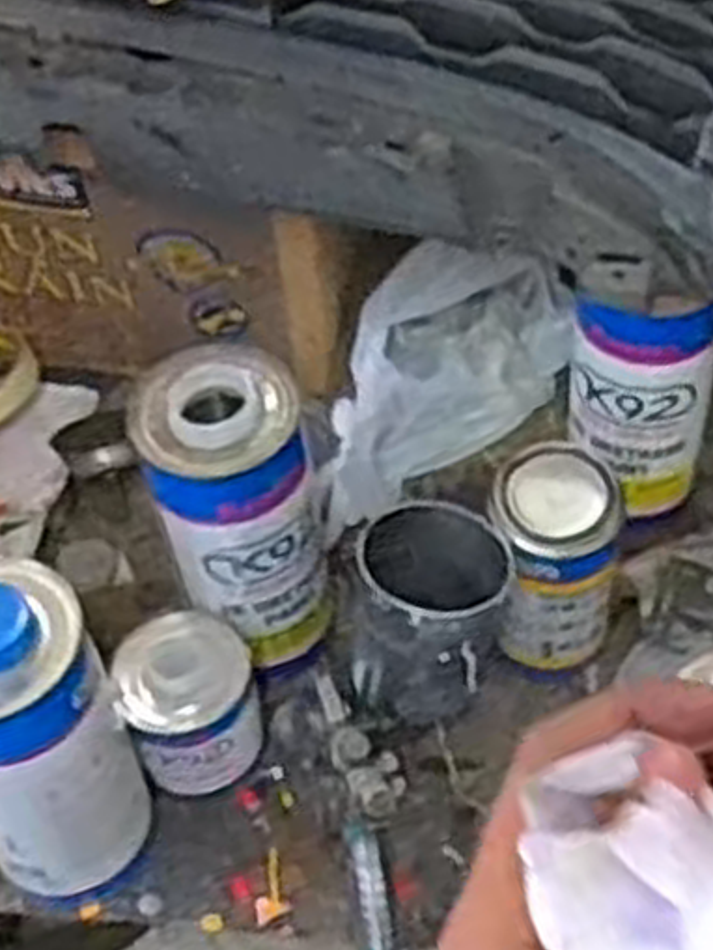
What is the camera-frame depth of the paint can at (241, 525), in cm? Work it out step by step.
Opposite edges: (190, 348), (305, 656)
Physical span across the view ≈ 17.6 cm
Span in the image = √((305 - 190)² + (656 - 348)²) = 329 px
Focal length ≈ 1440 px
Depth = focal length · physical span / span in the image = 1440 · 17.6 / 329 = 77.0 cm
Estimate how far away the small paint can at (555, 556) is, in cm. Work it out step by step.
Opposite edges: (547, 440), (569, 671)
Physical span across the view ≈ 12.9 cm
Span in the image = √((569 - 547)² + (671 - 440)²) = 232 px
Depth = focal length · physical span / span in the image = 1440 · 12.9 / 232 = 80.1 cm
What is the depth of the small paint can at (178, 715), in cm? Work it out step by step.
Opposite edges: (186, 610), (186, 797)
Physical span across the view ≈ 10.0 cm
Span in the image = 797 - 610 = 187 px
Depth = focal length · physical span / span in the image = 1440 · 10.0 / 187 = 77.0 cm
